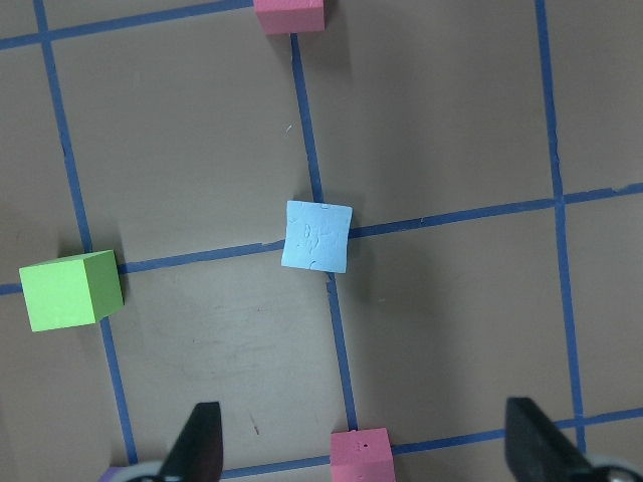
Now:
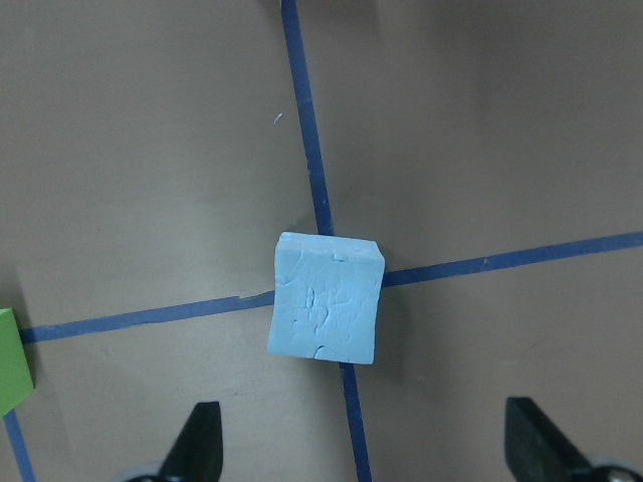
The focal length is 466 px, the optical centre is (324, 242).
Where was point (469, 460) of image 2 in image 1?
[416, 359]
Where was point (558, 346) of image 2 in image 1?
[472, 279]
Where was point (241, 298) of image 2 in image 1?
[263, 244]
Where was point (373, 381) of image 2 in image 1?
[350, 302]
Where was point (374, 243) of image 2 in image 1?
[349, 207]
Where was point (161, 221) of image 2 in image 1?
[213, 193]
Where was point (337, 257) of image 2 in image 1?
[323, 206]
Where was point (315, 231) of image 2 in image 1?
[312, 199]
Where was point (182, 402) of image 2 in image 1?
[222, 315]
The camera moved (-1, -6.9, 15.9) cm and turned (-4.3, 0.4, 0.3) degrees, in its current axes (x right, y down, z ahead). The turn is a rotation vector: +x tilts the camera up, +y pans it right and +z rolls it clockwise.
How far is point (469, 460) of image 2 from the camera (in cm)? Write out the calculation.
In image 1: (416, 359)
Lens distortion: small
Without the rotation = (416, 359) rotated by (4.3, -0.4, -0.3) degrees = (412, 322)
Parallax in y = 322 - 460 = -138 px
Pixels from centre = 322 - 242 = 80 px
Depth = (focal length · move down - pixels from centre · move ahead) / parallax = (466 · (-6.9) - 80 · 15.9) / (-138) = (-3215.4 - 1272) / (-138) = -4487.4 / (-138) = 32.5 cm
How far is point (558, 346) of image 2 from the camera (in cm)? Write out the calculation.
In image 1: (472, 279)
Lens distortion: small
Without the rotation = (472, 279) rotated by (4.3, -0.4, -0.3) degrees = (468, 243)
Parallax in y = 243 - 346 = -103 px
Pixels from centre = 243 - 242 = 1 px
Depth = (focal length · move down - pixels from centre · move ahead) / parallax = (466 · (-6.9) - 1 · 15.9) / (-103) = (-3215.4 - 15.9) / (-103) = -3231.3 / (-103) = 31.4 cm
